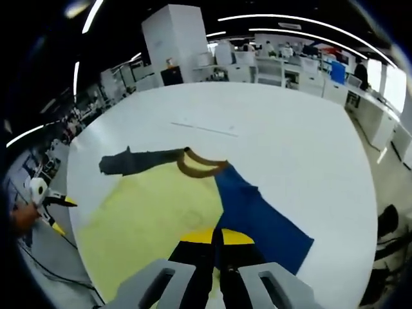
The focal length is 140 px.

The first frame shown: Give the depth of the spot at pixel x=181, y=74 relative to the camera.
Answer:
227.5 centimeters.
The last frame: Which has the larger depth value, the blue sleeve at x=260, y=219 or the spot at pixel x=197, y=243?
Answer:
The blue sleeve at x=260, y=219.
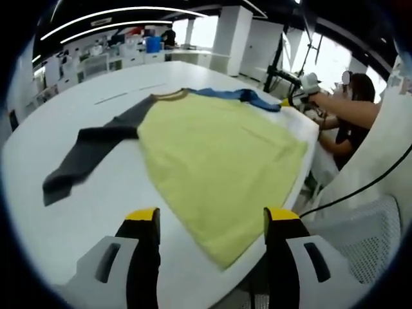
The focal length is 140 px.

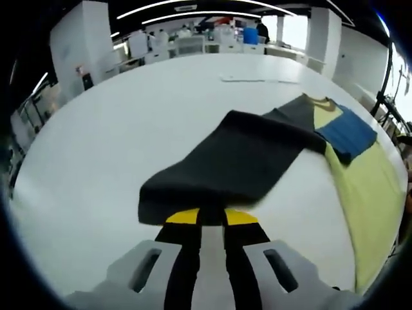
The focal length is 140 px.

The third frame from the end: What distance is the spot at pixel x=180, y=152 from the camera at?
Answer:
35.9 centimeters.
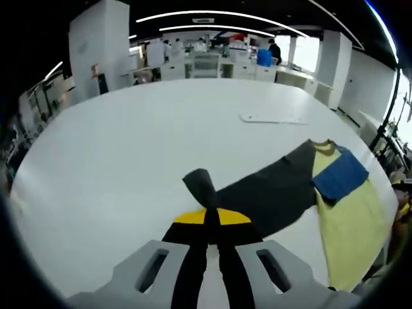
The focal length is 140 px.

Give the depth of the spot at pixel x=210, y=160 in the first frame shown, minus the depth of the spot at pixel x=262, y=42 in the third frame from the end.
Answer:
-301.8 centimeters.
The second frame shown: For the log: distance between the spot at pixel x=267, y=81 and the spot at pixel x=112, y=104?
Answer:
87.8 centimeters.
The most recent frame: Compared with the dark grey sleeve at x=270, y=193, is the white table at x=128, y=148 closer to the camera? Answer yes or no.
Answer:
No.
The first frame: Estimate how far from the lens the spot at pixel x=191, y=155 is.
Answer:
34.0 centimeters.
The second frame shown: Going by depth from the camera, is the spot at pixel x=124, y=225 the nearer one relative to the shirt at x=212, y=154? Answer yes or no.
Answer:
Yes.
